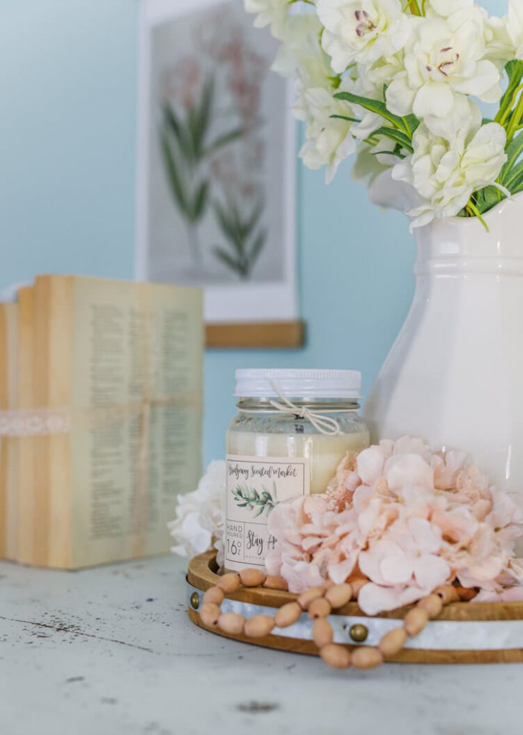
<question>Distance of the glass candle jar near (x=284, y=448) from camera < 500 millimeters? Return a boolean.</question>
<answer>False</answer>
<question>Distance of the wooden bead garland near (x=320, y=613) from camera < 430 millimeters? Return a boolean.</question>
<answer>False</answer>
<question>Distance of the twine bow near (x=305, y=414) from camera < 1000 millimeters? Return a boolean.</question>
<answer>True</answer>
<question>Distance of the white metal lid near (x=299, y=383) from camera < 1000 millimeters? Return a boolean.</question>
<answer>True</answer>
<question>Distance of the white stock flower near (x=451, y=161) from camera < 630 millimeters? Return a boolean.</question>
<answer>False</answer>
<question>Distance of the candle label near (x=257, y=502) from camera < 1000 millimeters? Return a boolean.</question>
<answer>True</answer>
